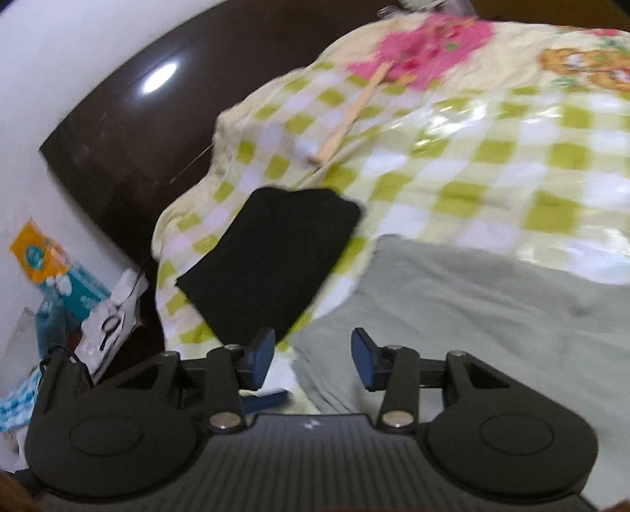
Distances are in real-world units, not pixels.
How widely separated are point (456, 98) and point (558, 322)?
416mm

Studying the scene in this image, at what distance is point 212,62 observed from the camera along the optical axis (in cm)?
70.4

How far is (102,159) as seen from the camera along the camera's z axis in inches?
24.97

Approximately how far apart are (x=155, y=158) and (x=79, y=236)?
39.2 cm

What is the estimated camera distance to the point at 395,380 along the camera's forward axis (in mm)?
73

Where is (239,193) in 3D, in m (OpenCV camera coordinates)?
(-0.162, -0.158, 0.639)

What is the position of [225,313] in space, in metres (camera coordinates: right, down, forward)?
(-0.109, 0.064, 0.359)

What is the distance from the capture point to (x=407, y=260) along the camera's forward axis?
0.884 ft

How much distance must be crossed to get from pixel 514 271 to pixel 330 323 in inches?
7.10

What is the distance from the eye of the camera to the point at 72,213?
2.333ft

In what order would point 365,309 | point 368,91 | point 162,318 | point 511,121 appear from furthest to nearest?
point 368,91 → point 162,318 → point 511,121 → point 365,309

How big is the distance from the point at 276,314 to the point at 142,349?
44.5 centimetres

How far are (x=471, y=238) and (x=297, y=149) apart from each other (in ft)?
1.359

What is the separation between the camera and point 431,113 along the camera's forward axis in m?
0.406

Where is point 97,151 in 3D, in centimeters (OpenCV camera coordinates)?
(-60.9, -31.5, 62.3)

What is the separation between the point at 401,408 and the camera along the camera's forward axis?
0.197ft

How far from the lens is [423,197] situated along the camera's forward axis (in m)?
0.329

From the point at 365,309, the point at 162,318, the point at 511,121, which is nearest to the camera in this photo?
the point at 365,309

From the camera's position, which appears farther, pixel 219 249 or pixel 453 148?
pixel 219 249

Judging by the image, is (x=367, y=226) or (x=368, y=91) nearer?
(x=367, y=226)

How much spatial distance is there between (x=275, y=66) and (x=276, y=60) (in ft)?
0.085

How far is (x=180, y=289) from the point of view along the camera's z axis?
16.65 inches

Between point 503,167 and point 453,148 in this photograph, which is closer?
point 503,167
